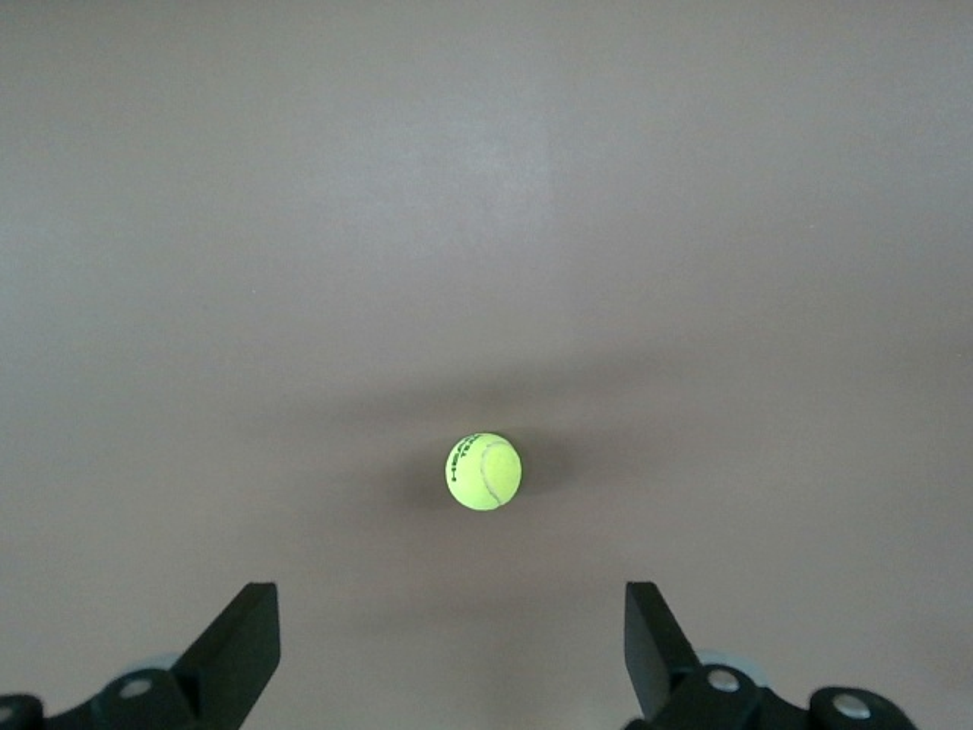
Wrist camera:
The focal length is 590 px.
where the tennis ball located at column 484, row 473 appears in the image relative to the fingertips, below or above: Above
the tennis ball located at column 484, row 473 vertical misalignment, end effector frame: Down 5.0 cm
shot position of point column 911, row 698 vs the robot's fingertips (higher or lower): Lower
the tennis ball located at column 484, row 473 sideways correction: Right 0.4 cm
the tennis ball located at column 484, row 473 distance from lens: 48.6 cm
